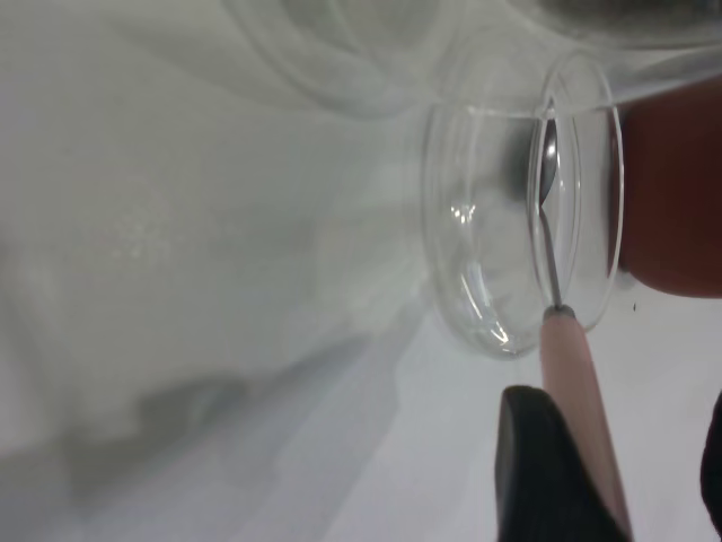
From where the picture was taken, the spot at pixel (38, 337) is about 0.097m away.
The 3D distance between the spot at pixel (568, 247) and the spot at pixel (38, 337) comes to 0.200m.
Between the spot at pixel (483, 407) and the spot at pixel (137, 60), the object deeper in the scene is the spot at pixel (483, 407).
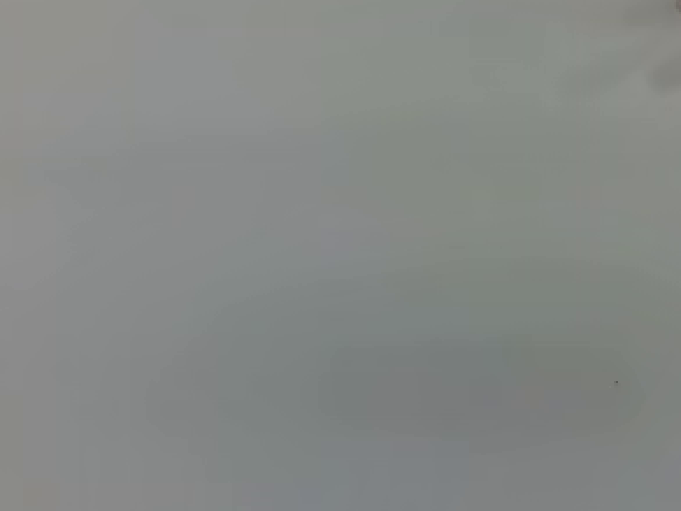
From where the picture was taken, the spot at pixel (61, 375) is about 0.511m away.
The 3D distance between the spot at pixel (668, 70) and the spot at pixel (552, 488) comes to 0.176m.
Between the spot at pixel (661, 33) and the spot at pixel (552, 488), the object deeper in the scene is the spot at pixel (661, 33).
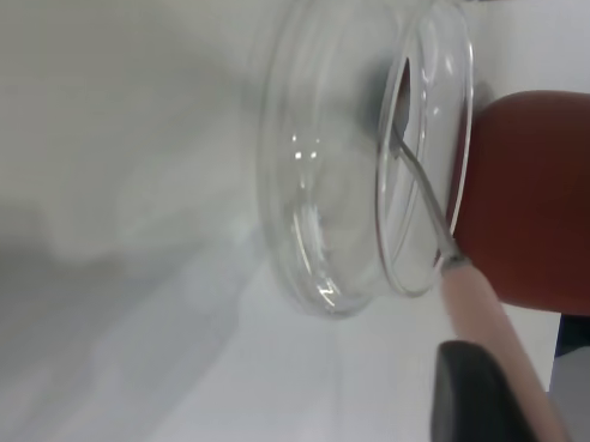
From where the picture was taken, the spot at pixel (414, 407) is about 0.317m away.
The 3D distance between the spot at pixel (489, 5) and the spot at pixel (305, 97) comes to 0.176m.
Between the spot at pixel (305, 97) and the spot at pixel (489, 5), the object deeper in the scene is the spot at pixel (489, 5).
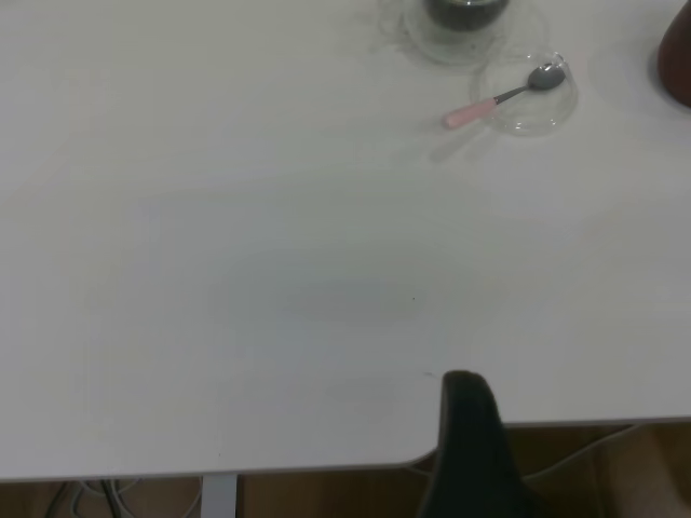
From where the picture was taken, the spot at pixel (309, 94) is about 0.578m away.
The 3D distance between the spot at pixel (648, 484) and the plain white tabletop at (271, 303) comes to 0.985m.
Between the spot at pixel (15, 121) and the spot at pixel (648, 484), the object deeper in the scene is the spot at pixel (648, 484).
